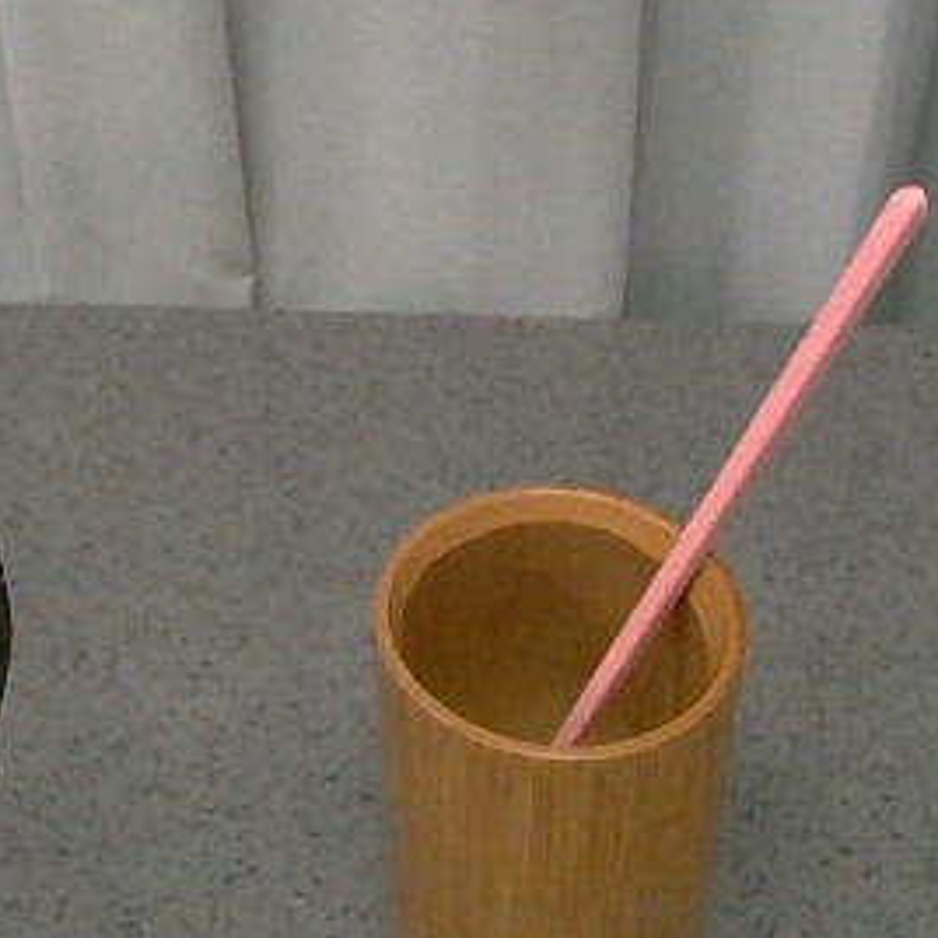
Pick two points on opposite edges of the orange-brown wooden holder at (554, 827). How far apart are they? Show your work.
Actual size ≈ 7.2 cm
Opposite edges: (386, 785), (719, 785)
Apparent size = 719 − 386 = 333 px
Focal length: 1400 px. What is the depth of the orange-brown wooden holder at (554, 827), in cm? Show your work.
Distance from the camera = focal length × actual size / apparent size = 1400 × 7.2 / 333 = 30.3 cm
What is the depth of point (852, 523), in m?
0.518
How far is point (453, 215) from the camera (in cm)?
61.8
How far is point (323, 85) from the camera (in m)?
0.606
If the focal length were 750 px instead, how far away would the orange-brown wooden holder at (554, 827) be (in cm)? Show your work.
Distance from the camera = focal length × actual size / apparent size = 750 × 7.2 / 333 = 16.2 cm
